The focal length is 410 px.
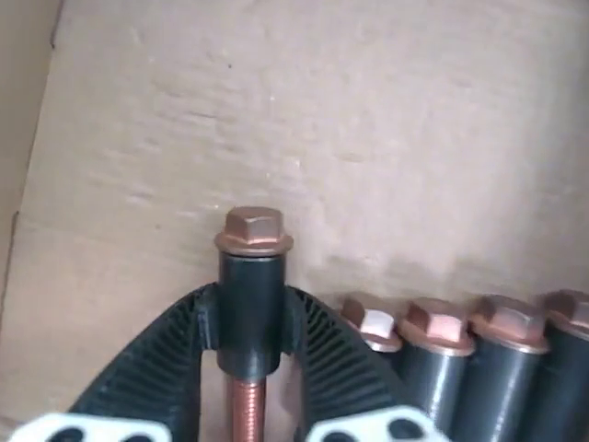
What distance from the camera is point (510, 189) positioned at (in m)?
0.122

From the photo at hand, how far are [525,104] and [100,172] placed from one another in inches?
4.99

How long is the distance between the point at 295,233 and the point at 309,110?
3.7cm

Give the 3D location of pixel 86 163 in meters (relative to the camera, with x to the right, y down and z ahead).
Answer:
(-0.065, -0.017, 0.126)

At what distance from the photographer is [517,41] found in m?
0.118

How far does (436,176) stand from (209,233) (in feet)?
0.232

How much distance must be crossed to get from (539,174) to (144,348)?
116 mm

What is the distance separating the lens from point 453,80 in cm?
12.0

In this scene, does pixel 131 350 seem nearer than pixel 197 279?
Yes

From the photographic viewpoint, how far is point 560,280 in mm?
123

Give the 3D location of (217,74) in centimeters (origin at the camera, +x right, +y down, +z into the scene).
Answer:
(-2.4, -4.3, 12.2)

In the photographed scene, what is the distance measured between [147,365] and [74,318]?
5.6cm

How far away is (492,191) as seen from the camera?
12.2 centimetres

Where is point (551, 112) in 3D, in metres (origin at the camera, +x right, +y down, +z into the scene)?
(0.072, -0.031, 0.119)

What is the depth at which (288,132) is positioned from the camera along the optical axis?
12.3 centimetres

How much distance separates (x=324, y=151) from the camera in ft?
0.406

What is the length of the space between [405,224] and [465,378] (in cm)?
4.6

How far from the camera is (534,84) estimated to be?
0.389ft

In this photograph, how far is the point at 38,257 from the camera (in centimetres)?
13.0

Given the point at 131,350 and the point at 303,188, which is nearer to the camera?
the point at 131,350

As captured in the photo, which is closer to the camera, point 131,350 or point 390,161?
point 131,350
